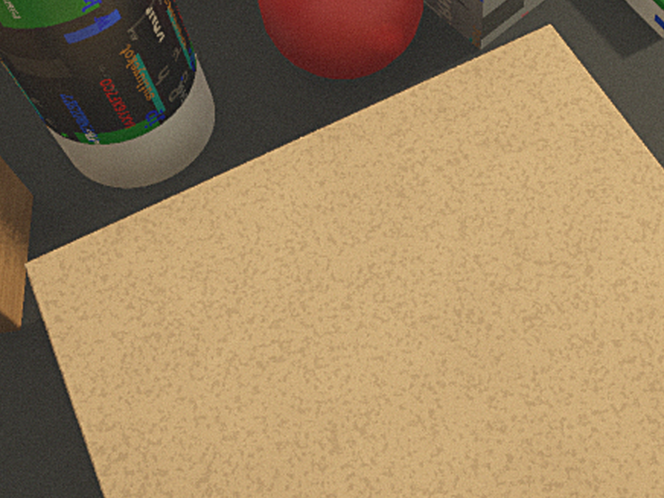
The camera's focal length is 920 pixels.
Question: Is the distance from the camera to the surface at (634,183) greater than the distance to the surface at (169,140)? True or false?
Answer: False

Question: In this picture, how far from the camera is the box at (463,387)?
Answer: Looks like 342 millimeters.

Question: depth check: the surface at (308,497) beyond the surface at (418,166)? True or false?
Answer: False

